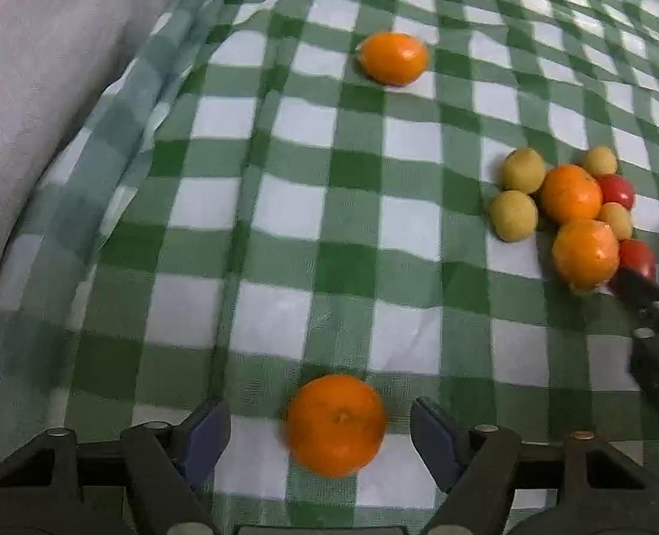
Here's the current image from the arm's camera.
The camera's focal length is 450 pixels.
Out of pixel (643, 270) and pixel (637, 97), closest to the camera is pixel (643, 270).
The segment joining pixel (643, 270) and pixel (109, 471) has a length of 10in.
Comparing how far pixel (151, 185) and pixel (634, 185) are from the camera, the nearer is pixel (151, 185).
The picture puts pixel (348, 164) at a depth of 9in.
